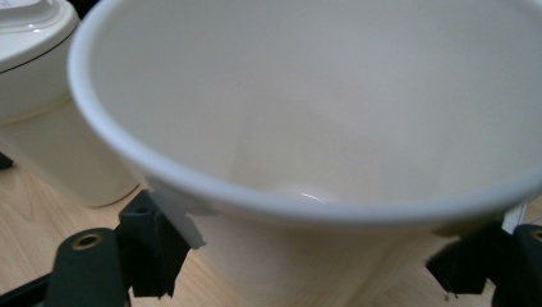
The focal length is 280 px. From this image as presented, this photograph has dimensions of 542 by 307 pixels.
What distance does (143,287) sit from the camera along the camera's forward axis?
0.228 ft

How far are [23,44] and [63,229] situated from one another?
0.499ft

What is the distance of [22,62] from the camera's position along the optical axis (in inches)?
5.18

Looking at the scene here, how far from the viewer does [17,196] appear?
24.4 cm

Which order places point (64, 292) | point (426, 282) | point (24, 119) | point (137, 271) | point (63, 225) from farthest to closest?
1. point (63, 225)
2. point (426, 282)
3. point (24, 119)
4. point (137, 271)
5. point (64, 292)

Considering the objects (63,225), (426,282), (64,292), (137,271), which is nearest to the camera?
(64,292)

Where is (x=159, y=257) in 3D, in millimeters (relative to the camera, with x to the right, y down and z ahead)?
(-27, 26, 68)

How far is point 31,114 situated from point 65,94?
21 mm

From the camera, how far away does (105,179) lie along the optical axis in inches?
8.50

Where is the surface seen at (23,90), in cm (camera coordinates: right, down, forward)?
(-12.5, -3.2, 14.0)

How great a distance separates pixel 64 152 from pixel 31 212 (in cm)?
9.9

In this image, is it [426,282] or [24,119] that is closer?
[24,119]

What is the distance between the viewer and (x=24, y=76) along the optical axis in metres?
0.136

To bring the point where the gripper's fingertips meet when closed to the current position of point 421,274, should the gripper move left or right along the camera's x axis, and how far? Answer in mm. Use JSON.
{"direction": "right", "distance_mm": 96}

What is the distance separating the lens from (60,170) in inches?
7.50

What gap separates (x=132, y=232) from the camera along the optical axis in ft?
0.222

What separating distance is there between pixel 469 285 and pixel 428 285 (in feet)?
0.464

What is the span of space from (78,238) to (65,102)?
0.130 metres

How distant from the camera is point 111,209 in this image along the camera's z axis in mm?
232

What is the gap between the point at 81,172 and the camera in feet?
0.651

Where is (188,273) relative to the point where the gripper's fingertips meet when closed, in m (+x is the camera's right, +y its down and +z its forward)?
(-0.068, 0.079, 0.086)

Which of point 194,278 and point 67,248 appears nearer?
point 67,248

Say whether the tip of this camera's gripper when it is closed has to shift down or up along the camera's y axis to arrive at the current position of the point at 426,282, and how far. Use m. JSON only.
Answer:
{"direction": "down", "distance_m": 0.082}

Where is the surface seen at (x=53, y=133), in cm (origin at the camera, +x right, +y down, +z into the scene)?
(-13.2, -1.2, 16.7)

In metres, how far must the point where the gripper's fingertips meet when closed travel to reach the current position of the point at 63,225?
0.215

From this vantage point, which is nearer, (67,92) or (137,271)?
(137,271)
